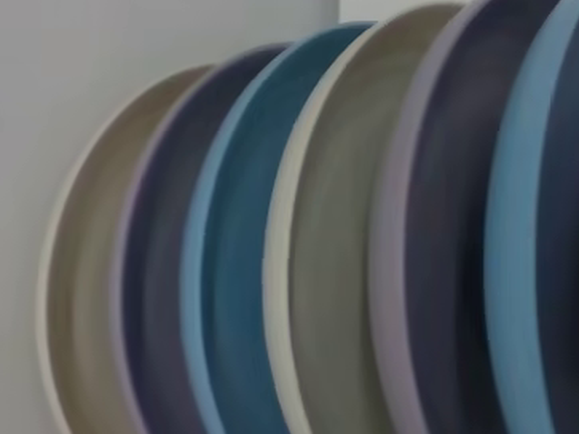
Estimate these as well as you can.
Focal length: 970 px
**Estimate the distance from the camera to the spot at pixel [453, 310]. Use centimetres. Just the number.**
25.5

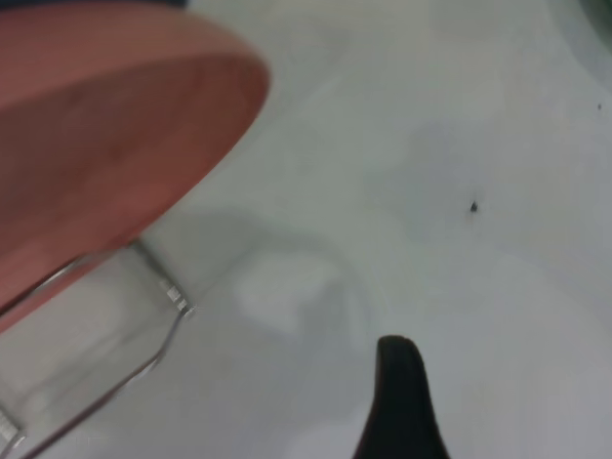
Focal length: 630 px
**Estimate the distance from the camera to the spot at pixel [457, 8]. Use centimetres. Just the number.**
32.8

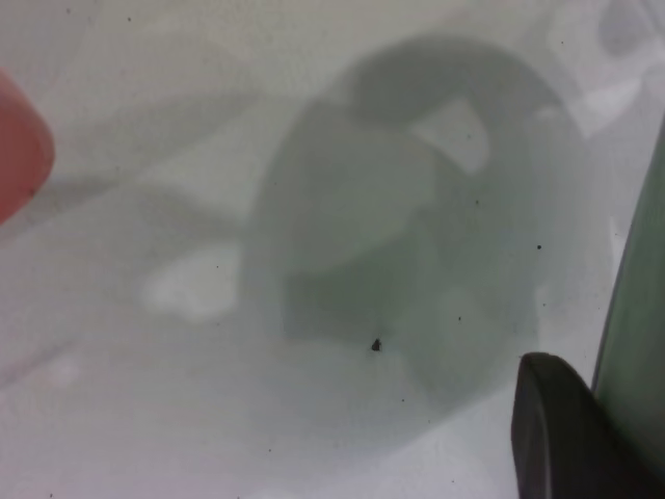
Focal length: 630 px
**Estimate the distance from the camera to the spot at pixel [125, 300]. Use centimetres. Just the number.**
20.7

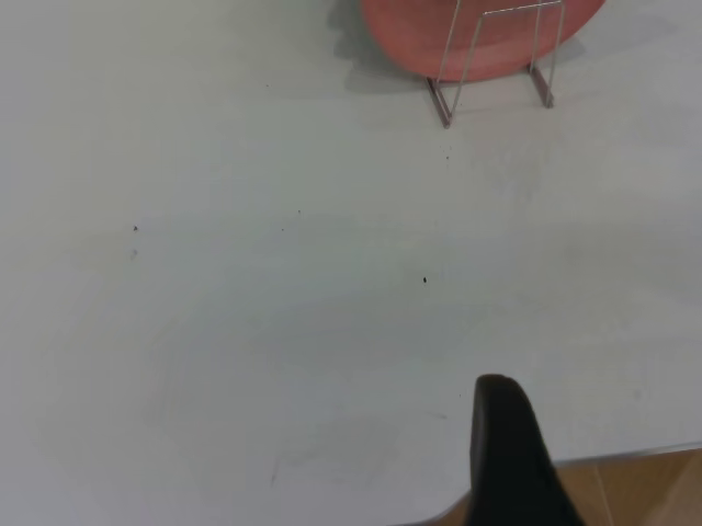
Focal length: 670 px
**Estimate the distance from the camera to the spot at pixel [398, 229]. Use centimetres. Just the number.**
49.3

